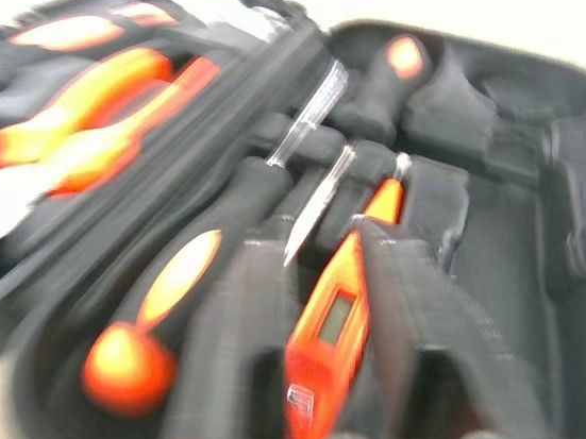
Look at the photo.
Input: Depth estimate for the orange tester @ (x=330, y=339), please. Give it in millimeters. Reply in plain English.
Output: From the lens, the orange tester @ (x=330, y=339) is about 105 mm away.
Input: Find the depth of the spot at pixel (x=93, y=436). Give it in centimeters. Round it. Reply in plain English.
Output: From the lens, the spot at pixel (x=93, y=436) is about 10 cm away.
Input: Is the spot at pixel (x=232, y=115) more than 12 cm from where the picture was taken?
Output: yes
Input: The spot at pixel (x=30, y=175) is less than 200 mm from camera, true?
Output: yes
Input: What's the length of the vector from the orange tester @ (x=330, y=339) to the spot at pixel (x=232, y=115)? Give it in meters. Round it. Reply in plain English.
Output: The distance from the orange tester @ (x=330, y=339) to the spot at pixel (x=232, y=115) is 0.09 m.
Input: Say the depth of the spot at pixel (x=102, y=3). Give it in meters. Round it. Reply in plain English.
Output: Along the camera's viewing axis, the spot at pixel (x=102, y=3) is 0.23 m out.
